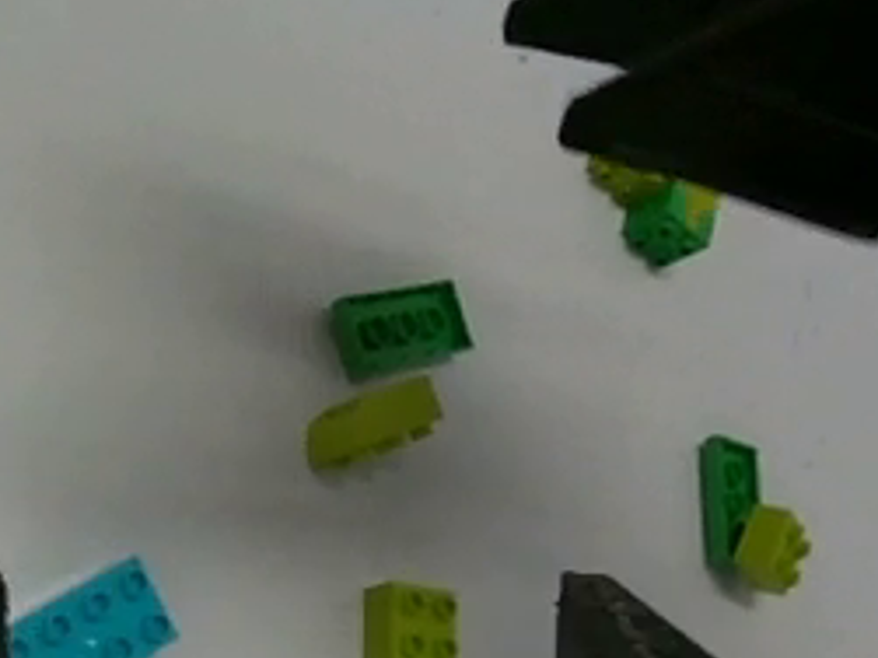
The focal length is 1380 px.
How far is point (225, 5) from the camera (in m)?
0.57
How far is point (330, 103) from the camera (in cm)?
58.9
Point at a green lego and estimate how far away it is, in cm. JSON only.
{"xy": [393, 330], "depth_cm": 56.2}
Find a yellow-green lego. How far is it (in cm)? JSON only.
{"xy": [400, 414], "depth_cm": 52.7}
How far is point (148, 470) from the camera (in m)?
0.49
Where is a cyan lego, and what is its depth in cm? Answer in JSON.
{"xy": [75, 645], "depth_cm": 43.5}
